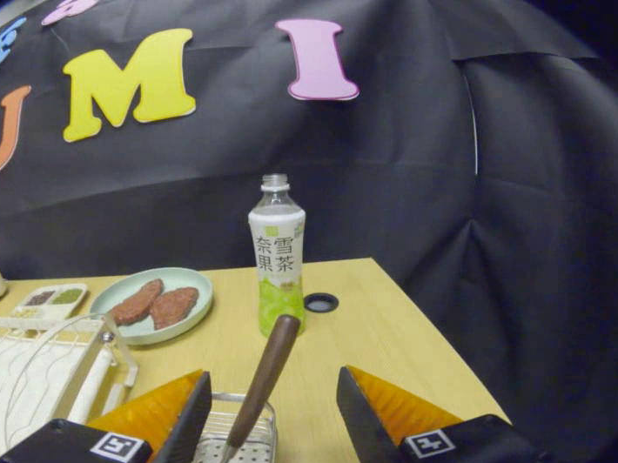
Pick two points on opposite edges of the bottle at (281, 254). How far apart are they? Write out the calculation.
Physical span ≈ 4.8 cm
Endpoints: (255, 254), (302, 254)
Span in the image = 302 - 255 = 47 px
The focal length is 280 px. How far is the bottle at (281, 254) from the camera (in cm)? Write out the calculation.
Distance from the camera = focal length × physical span / span in the image = 280 × 4.8 / 47 = 28.6 cm
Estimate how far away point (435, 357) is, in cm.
26.9
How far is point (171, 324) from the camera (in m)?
0.344
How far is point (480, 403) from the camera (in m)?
0.186
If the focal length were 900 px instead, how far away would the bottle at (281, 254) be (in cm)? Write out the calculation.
Distance from the camera = focal length × physical span / span in the image = 900 × 4.8 / 47 = 91.9 cm
